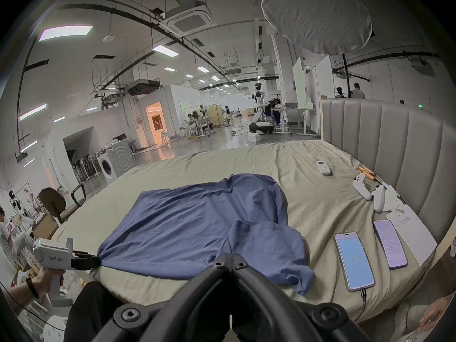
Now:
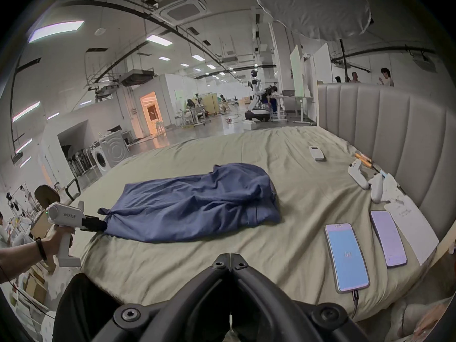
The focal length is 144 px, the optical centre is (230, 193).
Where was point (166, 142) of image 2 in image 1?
[171, 153]
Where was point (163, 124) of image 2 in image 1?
[168, 134]
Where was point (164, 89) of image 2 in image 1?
[170, 100]
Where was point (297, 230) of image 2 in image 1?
[311, 240]
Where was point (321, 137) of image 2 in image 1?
[327, 151]
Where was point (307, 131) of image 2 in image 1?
[313, 145]
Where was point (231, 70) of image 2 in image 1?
[234, 82]
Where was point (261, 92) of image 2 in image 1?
[265, 104]
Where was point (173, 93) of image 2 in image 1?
[178, 103]
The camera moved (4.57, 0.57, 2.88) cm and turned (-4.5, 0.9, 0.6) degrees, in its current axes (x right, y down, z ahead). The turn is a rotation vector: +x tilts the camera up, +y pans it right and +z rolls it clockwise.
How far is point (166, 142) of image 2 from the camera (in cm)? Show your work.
Same point in image 1: (171, 153)
Lens distortion: too large to triangulate
Depth ≈ 398.0 cm
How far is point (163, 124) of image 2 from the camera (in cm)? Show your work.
Same point in image 1: (168, 134)
Lens distortion: too large to triangulate
Depth ≈ 626.1 cm
